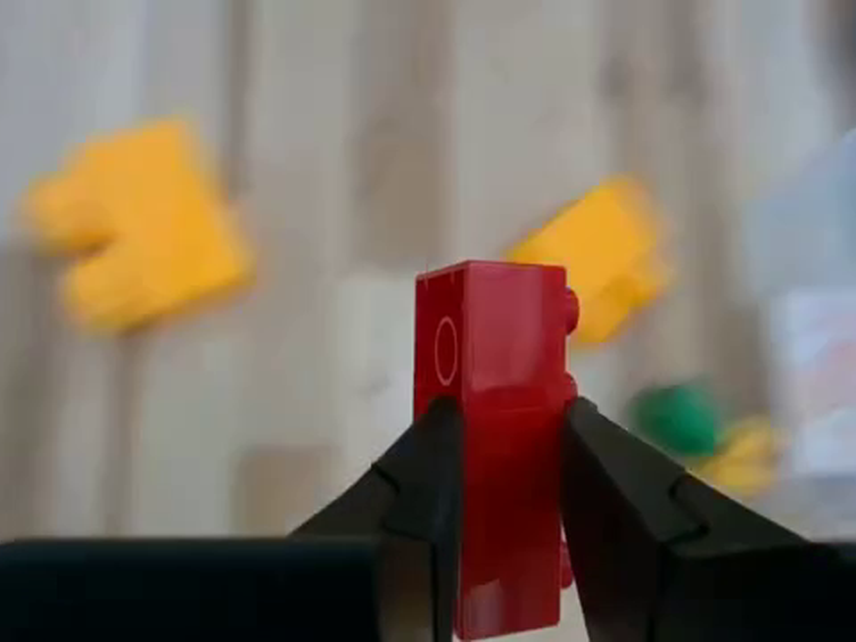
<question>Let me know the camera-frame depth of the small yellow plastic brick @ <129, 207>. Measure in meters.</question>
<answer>~0.193 m</answer>
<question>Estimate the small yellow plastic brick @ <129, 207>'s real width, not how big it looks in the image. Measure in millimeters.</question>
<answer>~57 mm</answer>
